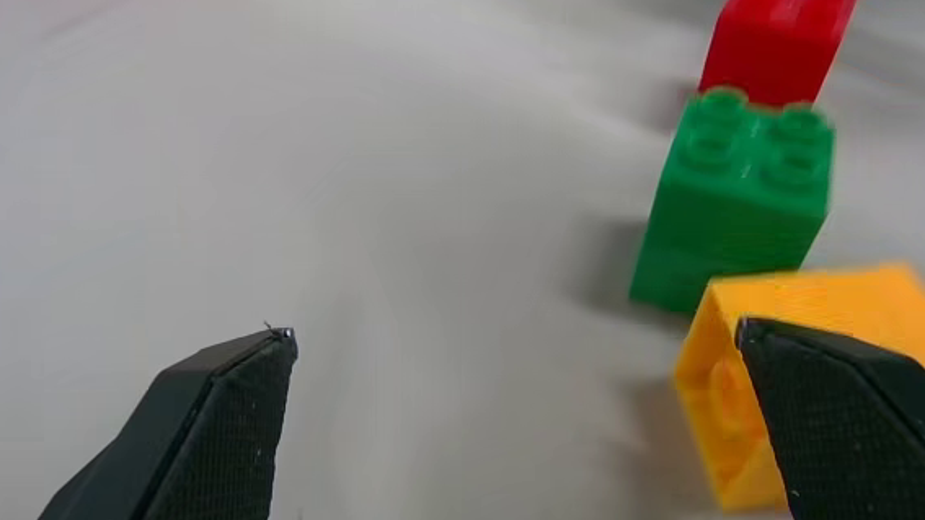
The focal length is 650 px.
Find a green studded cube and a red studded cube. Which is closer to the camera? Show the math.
Green studded cube: at (734, 198), depth ≈ 12.5 cm
Red studded cube: at (780, 31), depth ≈ 17.0 cm
Depths: 12.5 < 17.0
Closer to the camera: green studded cube
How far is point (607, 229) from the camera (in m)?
0.17
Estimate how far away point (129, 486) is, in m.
0.06
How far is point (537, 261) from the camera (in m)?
0.16
